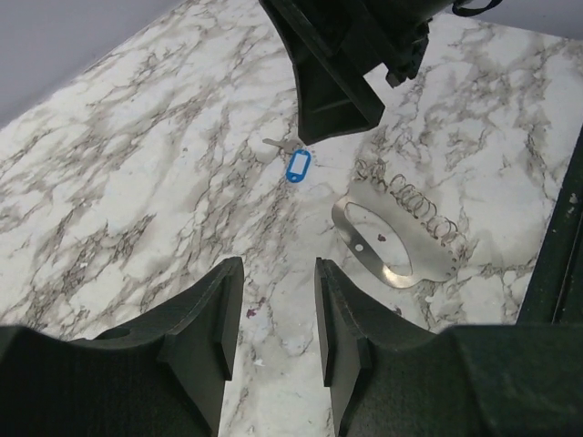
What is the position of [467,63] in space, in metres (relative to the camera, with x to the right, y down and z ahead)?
(0.253, -0.233, 0.516)

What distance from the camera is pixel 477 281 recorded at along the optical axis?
33.7 centimetres

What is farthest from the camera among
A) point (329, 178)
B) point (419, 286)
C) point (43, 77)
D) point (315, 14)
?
point (43, 77)

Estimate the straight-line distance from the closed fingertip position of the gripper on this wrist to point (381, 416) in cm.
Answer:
9.3

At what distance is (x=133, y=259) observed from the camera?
382 millimetres

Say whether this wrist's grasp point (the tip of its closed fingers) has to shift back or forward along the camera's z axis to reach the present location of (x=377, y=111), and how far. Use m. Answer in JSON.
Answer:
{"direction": "forward", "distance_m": 0.074}

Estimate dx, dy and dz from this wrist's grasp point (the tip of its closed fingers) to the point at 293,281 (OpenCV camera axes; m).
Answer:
(0.006, 0.039, 0.203)

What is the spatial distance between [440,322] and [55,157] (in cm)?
51.7

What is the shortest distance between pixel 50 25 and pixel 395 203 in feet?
1.894

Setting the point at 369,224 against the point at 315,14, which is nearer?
the point at 315,14

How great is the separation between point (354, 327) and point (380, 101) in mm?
183

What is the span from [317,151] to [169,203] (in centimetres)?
18.9

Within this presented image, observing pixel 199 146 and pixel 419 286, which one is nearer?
pixel 419 286

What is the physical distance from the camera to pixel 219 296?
0.108 metres

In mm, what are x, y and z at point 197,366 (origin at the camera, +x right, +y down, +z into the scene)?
(-23, 34, 84)

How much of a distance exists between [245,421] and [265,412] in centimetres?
1.8

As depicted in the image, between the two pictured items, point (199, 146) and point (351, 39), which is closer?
point (351, 39)

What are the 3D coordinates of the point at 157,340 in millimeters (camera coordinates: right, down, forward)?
(-25, 22, 65)

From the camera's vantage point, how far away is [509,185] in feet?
1.290

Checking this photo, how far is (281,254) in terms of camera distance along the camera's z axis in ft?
1.216

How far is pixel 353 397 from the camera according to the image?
71mm

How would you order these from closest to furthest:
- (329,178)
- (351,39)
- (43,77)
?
(351,39), (329,178), (43,77)

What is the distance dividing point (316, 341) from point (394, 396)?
27.8cm

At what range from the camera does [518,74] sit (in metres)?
0.494

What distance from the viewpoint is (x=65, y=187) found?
0.451 m

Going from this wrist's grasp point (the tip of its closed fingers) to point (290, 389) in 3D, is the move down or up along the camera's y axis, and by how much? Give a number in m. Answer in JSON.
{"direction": "down", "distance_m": 0.121}

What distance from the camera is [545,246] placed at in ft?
1.157
